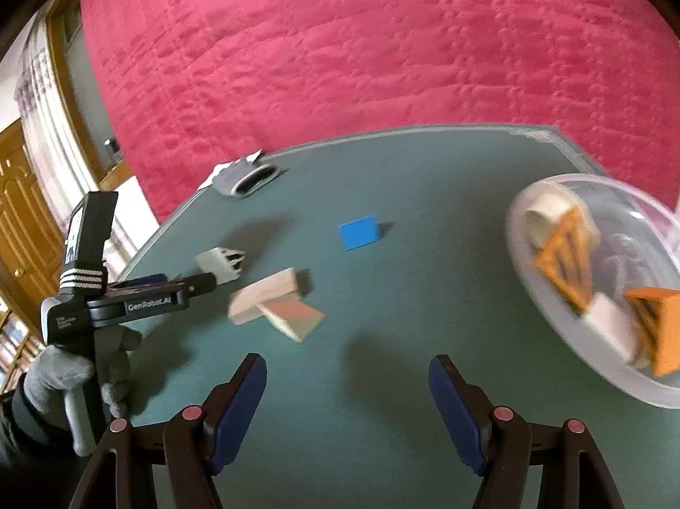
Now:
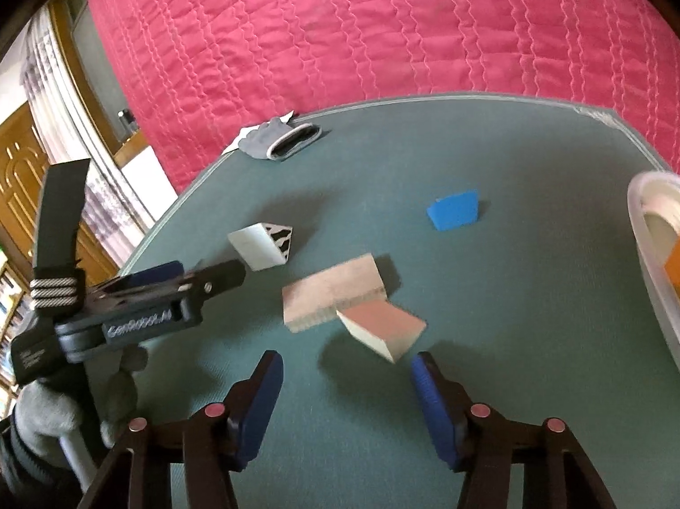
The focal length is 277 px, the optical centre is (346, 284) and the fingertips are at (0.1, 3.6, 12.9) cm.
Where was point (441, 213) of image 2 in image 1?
[347, 235]
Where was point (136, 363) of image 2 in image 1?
[132, 343]
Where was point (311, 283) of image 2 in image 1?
[250, 290]
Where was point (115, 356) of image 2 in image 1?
[118, 336]
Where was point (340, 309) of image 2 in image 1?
[266, 305]
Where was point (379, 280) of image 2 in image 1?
[294, 285]
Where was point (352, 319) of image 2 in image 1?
[273, 312]
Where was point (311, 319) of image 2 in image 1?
[248, 314]
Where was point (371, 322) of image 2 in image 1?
[286, 314]
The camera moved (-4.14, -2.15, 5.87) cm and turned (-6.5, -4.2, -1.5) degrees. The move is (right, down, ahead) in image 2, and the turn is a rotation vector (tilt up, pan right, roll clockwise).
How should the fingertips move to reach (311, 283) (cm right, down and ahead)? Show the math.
In image 1: (250, 290)
Lens distortion: too large to triangulate
Estimated depth ~ 16.1 cm
Right of the camera = (x - centre x) * depth / focal length = (311 - 346) * 16.1 / 277 = -2.0 cm
Down from the camera = (y - centre y) * depth / focal length = (283 - 284) * 16.1 / 277 = -0.1 cm
Offset = (right, down, depth) - fingertips = (-2.0, -0.1, 16.1) - (0.1, 3.6, 12.9) = (-2.1, -3.7, 3.2) cm
Is that point where the fingertips would close? no
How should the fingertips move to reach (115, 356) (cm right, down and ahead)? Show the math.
In image 1: (118, 336)
Lens distortion: large, but it has little effect on this depth
Without the rotation = (118, 336) rotated by (6.5, 4.2, 1.5) degrees = (152, 297)
Disparity in y = 297 - 356 = -59 px
Pixels from centre = 297 - 284 = 13 px
Depth = (focal length * move down - pixels from centre * move ahead) / disparity = (277 * (-2.15) - 13 * 5.87) / (-59) = (-595.55 - 76.31) / (-59) = -671.86 / (-59) = 11.4 cm
Right of the camera ~ -13.4 cm
Down from the camera ~ 4.2 cm
Offset = (right, down, depth) - fingertips = (-13.4, 4.2, 11.4) - (0.1, 3.6, 12.9) = (-13.5, 0.6, -1.5) cm
Is that point where the fingertips would close? no
